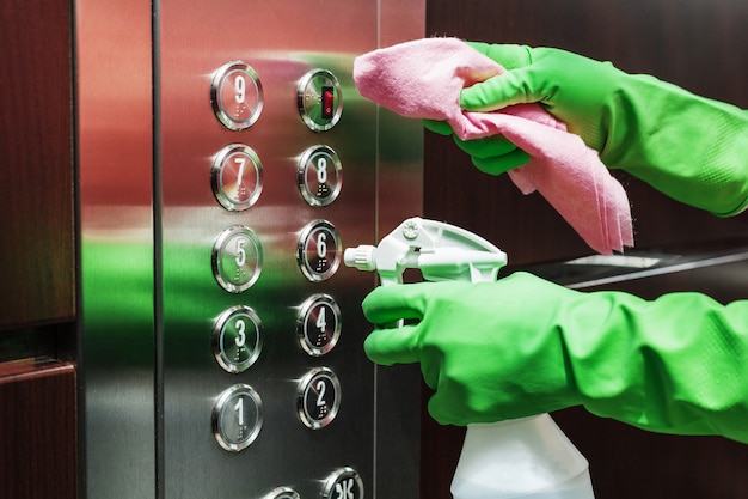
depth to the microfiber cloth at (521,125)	914 millimetres
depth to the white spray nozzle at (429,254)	898 millimetres
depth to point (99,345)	927 millimetres
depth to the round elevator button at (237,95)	982 millimetres
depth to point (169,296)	957 millimetres
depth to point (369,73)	892 millimetres
